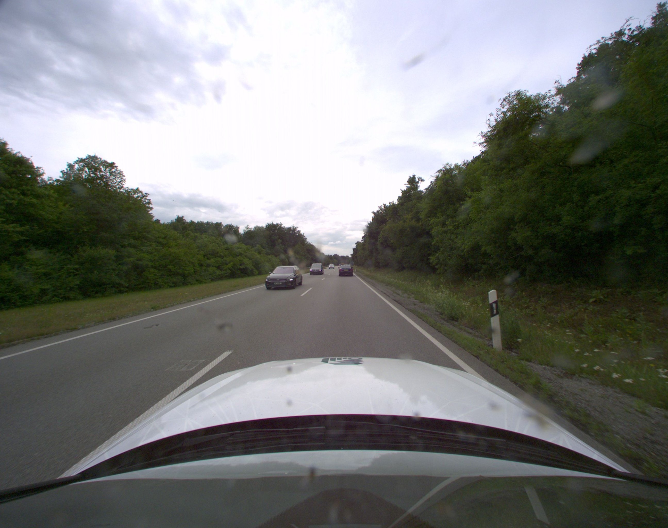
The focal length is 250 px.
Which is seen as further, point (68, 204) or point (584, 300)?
point (68, 204)

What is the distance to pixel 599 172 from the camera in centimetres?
628

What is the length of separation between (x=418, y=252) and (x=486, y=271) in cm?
802

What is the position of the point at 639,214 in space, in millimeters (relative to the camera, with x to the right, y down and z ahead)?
(6734, -1066, 5606)

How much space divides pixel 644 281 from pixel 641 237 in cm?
106

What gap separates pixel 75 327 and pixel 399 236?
1854cm

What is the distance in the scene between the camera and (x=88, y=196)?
18056 mm

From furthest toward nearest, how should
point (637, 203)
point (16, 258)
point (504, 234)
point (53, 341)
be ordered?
point (16, 258) > point (504, 234) > point (637, 203) > point (53, 341)

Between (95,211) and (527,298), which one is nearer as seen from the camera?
(527,298)

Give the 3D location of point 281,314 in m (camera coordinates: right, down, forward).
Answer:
(-1.76, 1.57, 7.64)

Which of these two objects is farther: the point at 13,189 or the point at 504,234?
the point at 13,189

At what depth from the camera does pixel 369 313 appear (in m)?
7.54

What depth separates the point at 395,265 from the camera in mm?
30082

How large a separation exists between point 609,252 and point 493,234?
3091mm

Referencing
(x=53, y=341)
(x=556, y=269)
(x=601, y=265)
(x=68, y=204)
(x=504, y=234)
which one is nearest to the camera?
(x=53, y=341)

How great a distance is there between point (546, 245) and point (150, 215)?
3327cm

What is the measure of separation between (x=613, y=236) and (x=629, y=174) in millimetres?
1984

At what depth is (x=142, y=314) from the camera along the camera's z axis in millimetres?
7937

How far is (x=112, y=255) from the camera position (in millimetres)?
18225

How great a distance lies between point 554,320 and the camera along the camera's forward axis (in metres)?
6.75

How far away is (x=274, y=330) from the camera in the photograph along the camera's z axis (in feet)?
18.8

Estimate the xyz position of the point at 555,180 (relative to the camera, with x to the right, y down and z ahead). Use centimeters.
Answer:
(693, -259, 798)

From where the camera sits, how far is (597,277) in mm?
7326
